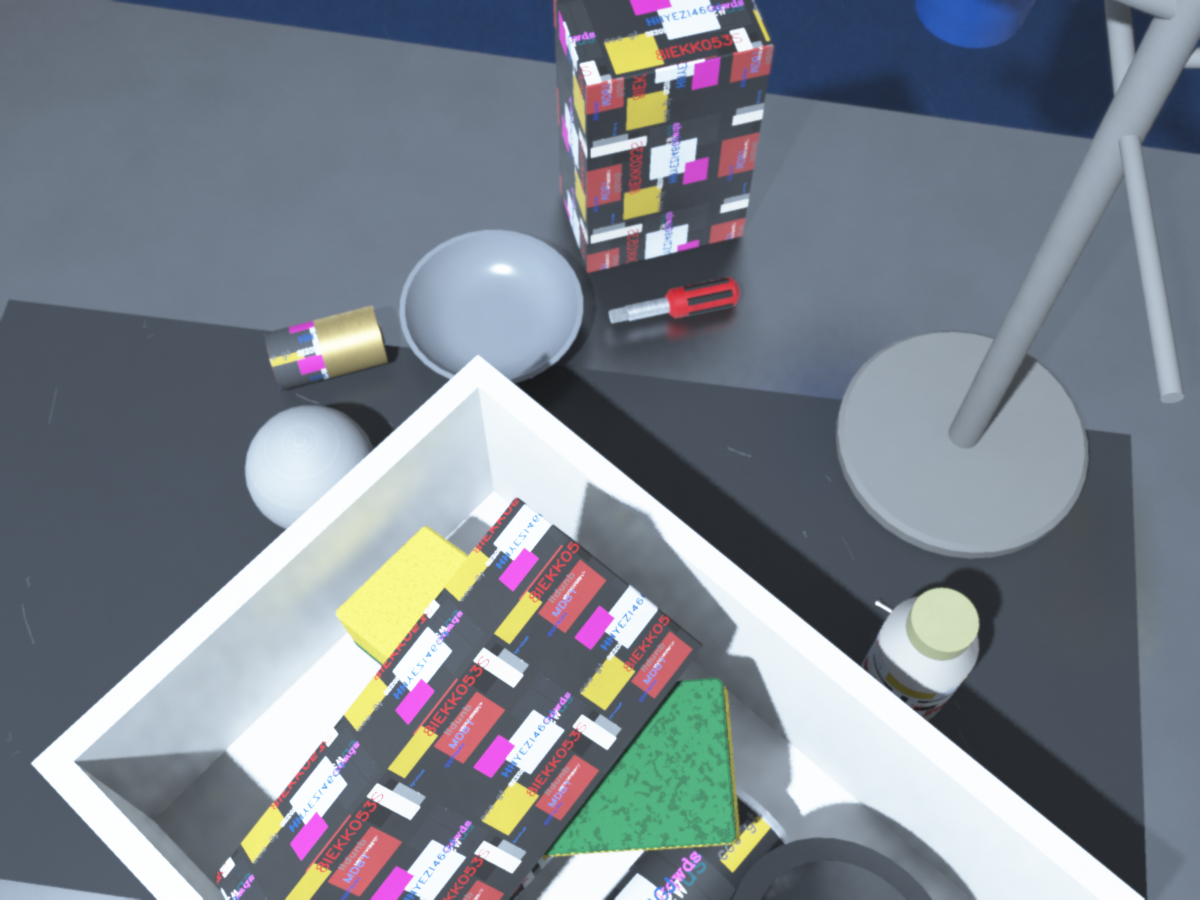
Is the bowl seen at 491,305 nearer to the point the photo was taken from than the bottle seen at 925,649?

No

distance from camera to the battery seen at 326,348?

Depth: 0.764 metres.

Could you figure out which of the point at 780,874 and the screwdriver seen at 685,301 is farther away?

I think the screwdriver seen at 685,301.

How distant is the point at 563,77 from the battery seen at 326,348?

I get 0.193 metres.

